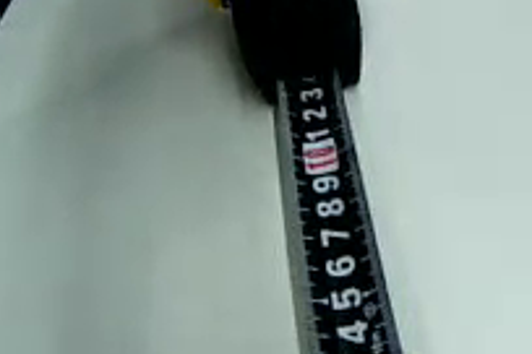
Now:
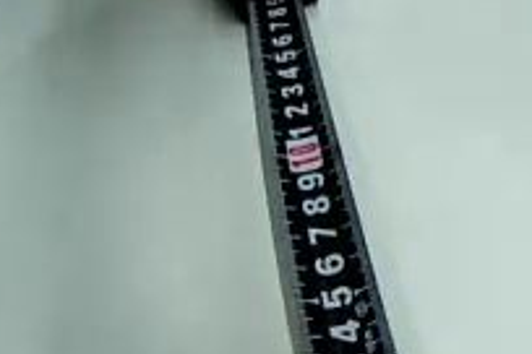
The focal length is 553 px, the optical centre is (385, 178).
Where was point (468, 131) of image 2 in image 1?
[530, 256]
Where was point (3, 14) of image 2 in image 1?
[4, 49]
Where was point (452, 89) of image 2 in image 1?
[512, 200]
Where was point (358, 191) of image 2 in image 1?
[403, 328]
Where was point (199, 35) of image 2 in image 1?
[217, 104]
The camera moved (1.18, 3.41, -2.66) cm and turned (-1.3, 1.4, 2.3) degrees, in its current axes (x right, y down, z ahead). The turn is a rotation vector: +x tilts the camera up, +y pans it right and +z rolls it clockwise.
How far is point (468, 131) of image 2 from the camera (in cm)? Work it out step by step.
Match in image 1: (530, 256)
Lens distortion: small
With the camera's turn undone = (530, 256) rotated by (1.3, -1.4, -2.3) degrees = (518, 237)
Parallax in y = 237 − 131 = 106 px
Pixels from centre = 237 − 178 = 59 px
Depth = (focal length × move down − pixels from centre × move ahead) ÷ parallax = (553 × 3.41 − 59 × (-2.66)) ÷ 106 = (1885.73 − (-156.94)) ÷ 106 = 2042.67 ÷ 106 = 19.3 cm
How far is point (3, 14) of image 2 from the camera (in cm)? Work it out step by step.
Match in image 1: (4, 49)
Lens distortion: too large to triangulate
Estimated depth ≈ 28.6 cm
